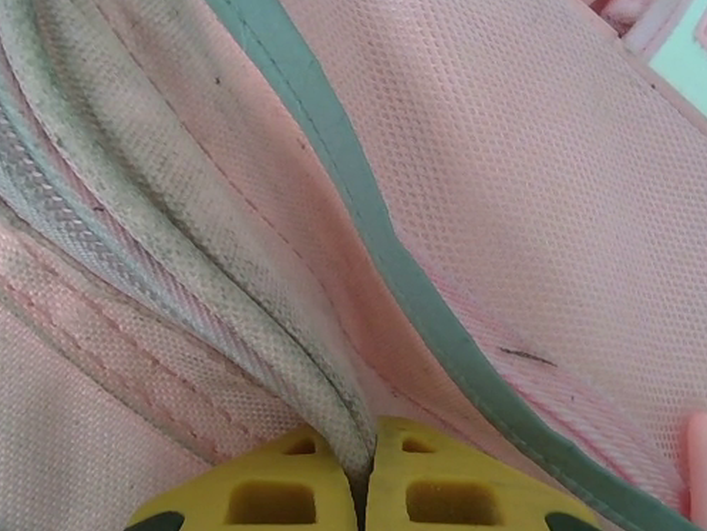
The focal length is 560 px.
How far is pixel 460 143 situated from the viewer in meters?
0.124

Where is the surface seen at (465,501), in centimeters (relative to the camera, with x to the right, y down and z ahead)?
(1.5, 3.1, 7.3)

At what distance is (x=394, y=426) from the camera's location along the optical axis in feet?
0.291

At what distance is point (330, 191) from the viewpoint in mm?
109

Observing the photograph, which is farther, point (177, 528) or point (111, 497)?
point (111, 497)

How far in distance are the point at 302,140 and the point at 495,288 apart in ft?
0.176

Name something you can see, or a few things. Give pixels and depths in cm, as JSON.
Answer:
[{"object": "backpack", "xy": [508, 120], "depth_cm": 13.0}]

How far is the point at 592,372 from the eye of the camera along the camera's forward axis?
127mm

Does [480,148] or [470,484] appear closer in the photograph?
[470,484]

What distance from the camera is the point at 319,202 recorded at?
4.29 inches

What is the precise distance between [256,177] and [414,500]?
6.1 cm

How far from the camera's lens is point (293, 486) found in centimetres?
7.3

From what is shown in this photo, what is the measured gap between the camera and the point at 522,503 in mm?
66

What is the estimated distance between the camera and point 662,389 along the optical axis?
13.0 cm

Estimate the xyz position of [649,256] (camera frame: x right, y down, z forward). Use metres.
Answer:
(0.073, -0.002, 0.135)

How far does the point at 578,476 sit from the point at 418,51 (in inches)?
3.84

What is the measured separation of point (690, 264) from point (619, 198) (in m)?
0.025
